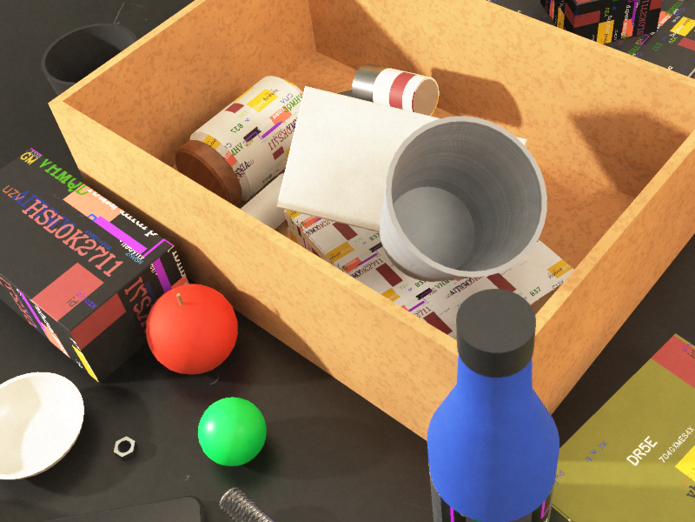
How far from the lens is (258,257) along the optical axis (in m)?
0.564

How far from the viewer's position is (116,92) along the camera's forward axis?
674 millimetres

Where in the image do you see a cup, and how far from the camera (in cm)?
(461, 201), 56.4 cm

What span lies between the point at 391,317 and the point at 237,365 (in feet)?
0.560

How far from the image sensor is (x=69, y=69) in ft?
2.416

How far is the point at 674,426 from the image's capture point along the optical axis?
0.523 meters

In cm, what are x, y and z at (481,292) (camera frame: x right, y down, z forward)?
(5.2, 1.2, 35.5)

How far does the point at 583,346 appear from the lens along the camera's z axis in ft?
1.833

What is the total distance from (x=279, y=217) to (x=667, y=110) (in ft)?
0.930

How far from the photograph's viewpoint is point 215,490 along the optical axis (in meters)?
0.568

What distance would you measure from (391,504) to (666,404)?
173 mm

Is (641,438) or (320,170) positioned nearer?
(641,438)

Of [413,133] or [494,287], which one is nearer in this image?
[413,133]

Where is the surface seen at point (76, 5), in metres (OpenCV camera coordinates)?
(-0.277, -0.261, 0.932)

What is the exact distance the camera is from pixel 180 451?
588mm

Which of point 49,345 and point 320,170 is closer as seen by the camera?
point 320,170

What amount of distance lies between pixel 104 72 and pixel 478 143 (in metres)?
0.297

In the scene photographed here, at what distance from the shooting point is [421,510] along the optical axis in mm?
544

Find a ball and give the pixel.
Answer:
[232,431]
